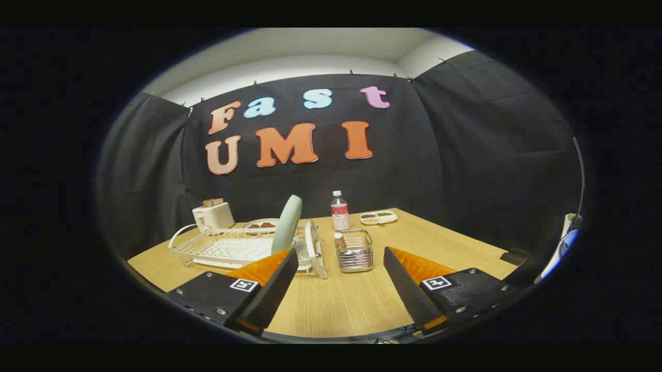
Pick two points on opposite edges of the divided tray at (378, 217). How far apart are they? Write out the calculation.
True size: about 15.9 cm
Edges: (360, 220), (397, 215)
Size in the image = sqrt((397 - 360)^2 + (220 - 215)^2) = 37 px
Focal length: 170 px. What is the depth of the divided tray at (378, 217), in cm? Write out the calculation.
Distance = focal length * true size / size in the image = 170 * 15.9 / 37 = 73.1 cm
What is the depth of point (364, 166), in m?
0.891
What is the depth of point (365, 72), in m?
0.868
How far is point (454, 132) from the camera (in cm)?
72.8
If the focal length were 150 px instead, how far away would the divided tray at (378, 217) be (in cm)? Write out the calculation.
Distance = focal length * true size / size in the image = 150 * 15.9 / 37 = 64.5 cm
